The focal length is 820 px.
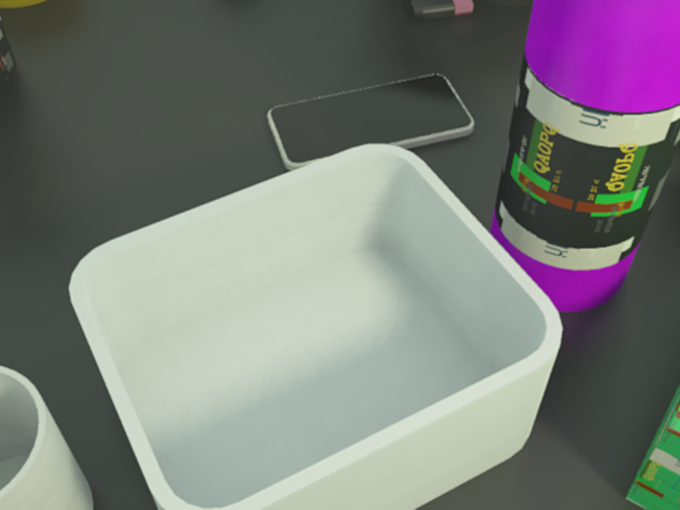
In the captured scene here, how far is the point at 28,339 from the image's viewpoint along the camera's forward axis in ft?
1.623

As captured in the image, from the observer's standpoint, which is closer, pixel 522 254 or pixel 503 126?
pixel 522 254

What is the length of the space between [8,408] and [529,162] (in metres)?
0.296

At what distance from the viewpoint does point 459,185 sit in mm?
578

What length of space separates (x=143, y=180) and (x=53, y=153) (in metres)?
0.078

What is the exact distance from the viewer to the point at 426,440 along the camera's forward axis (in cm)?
37.0

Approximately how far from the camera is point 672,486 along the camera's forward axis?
15.61 inches

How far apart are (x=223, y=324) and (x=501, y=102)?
288 millimetres

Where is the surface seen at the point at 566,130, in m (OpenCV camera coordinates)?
(0.111, -0.062, 0.407)

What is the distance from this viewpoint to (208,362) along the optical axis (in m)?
0.479

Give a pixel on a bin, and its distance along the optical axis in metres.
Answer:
(319, 341), 0.489 metres

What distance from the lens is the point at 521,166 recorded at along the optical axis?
44.8 centimetres

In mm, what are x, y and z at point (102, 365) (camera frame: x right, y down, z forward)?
(-110, 52, 378)

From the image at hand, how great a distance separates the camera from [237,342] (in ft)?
1.603

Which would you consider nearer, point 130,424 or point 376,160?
point 130,424

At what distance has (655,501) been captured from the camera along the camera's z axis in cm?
41.3

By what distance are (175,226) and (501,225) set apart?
0.633 feet

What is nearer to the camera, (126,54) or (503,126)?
(503,126)

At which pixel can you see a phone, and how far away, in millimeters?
[369, 119], 613 millimeters
